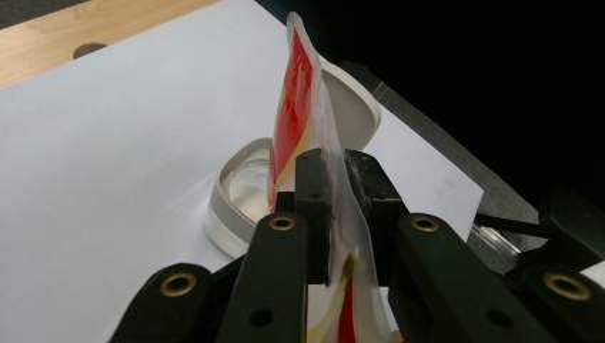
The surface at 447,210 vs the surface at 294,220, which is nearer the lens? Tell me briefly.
The closer one is the surface at 294,220.
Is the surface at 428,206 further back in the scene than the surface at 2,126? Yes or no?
Yes.
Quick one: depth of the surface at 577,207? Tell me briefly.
Roughly 402mm.
